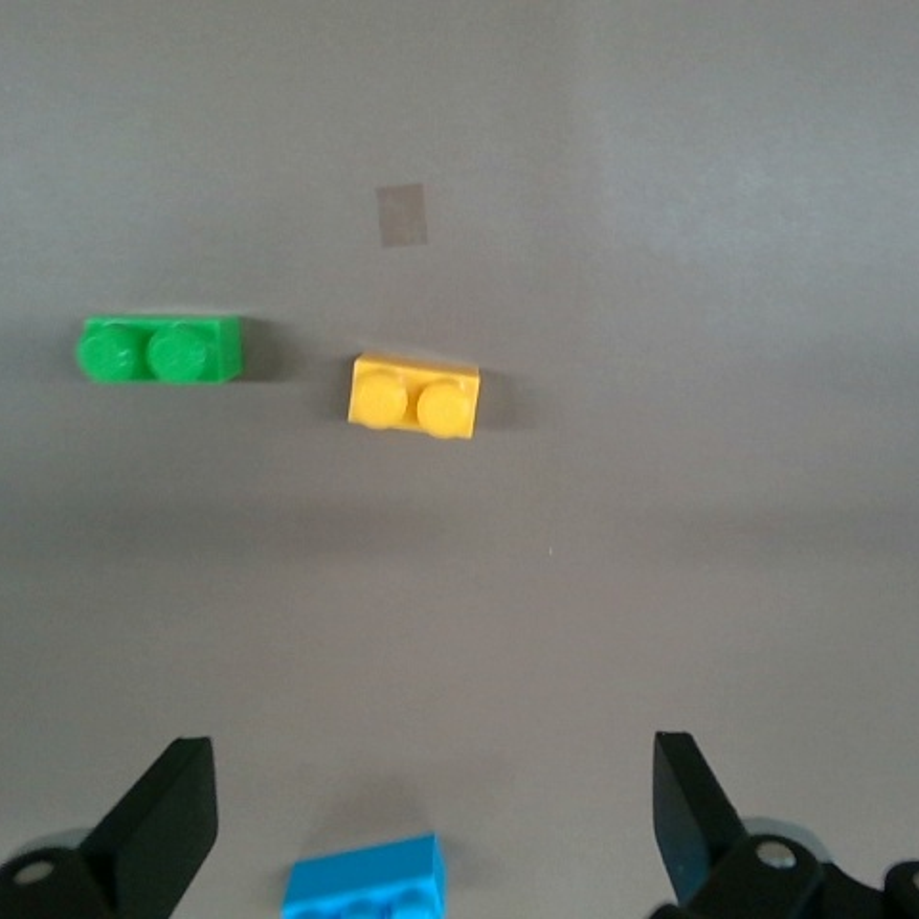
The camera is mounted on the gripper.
After rotating the image 360 degrees, is the yellow block seen at (399,393) on the right or left of the green brick seen at (123,349)?
Answer:
right
In Hebrew reading order, which of the yellow block seen at (399,393) or the green brick seen at (123,349) would be read first?
Answer:
the yellow block
